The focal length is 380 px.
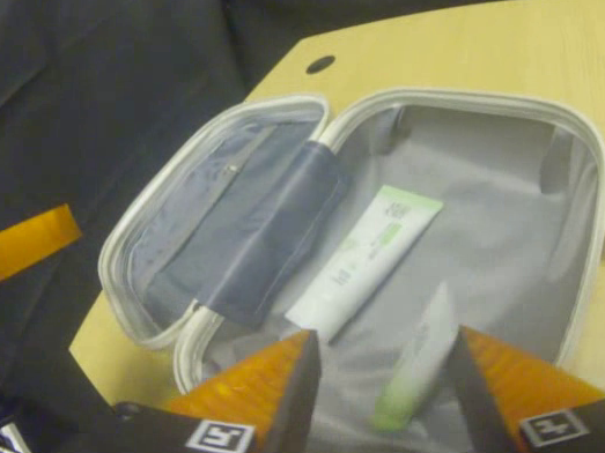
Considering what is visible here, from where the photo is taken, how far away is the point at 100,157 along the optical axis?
0.867 metres

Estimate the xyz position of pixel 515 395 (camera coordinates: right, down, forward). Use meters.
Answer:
(0.056, 0.058, 0.082)

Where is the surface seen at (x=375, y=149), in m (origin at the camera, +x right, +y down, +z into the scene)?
(0.066, -0.080, 0.324)

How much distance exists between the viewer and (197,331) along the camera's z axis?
257mm

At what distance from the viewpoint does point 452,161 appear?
30.0 cm

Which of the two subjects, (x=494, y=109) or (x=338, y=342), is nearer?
(x=494, y=109)

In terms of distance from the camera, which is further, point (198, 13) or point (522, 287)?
point (198, 13)

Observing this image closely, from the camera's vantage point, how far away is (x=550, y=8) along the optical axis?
35.2 cm

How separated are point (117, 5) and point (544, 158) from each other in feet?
3.171

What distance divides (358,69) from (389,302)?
408mm

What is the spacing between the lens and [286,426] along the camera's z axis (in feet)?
0.283

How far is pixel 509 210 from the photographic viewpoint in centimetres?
25.4

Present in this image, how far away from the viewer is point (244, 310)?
0.920ft

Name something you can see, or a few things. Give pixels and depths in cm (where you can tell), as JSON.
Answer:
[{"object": "suitcase", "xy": [595, 177], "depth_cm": 17.1}, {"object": "green cap", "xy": [392, 418]}, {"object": "white tube", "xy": [363, 264], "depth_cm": 29.0}]

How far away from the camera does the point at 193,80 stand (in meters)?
0.876

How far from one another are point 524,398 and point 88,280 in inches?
46.40

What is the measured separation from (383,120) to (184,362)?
0.280 meters

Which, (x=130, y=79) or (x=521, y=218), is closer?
(x=521, y=218)
